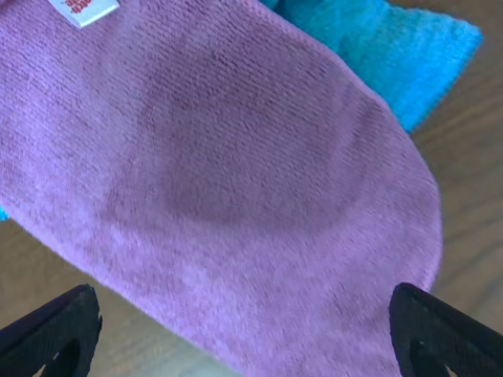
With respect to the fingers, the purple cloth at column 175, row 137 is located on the left.
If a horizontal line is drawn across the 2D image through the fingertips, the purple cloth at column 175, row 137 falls above it.
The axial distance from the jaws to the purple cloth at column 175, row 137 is 64 mm.
